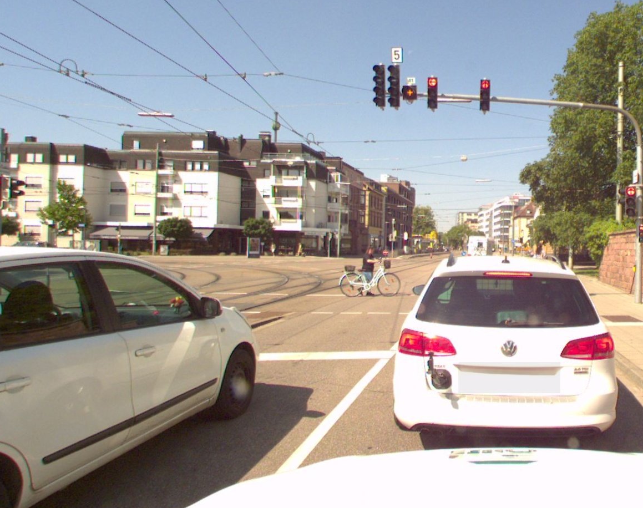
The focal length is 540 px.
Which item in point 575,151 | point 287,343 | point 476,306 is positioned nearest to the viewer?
point 476,306

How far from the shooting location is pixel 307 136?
2088cm

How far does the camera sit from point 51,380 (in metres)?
3.33

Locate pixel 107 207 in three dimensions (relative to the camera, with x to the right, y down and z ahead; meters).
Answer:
(-24.03, -5.73, 75.94)

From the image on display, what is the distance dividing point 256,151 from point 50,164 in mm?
21874

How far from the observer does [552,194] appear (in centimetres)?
2756

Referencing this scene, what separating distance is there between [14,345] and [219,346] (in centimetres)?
193

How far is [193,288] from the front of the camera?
4886mm

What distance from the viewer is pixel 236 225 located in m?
76.9

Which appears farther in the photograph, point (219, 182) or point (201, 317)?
point (219, 182)

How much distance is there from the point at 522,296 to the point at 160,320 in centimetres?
257

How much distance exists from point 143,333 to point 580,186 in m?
27.3

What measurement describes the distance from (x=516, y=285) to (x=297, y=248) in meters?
71.6

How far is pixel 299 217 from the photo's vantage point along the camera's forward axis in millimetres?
73127

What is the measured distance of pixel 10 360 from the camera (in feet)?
10.4

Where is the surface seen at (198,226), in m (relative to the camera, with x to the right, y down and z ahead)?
(-13.08, -3.24, 70.43)

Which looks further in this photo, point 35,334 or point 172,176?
point 172,176

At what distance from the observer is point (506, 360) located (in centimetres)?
346

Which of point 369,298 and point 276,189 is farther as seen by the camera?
point 276,189

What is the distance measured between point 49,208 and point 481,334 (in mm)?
65225

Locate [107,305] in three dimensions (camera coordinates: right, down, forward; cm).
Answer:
(-125, 31, 395)

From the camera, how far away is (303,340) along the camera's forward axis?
30.2 feet

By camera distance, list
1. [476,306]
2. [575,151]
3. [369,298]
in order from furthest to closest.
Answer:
[575,151] → [369,298] → [476,306]
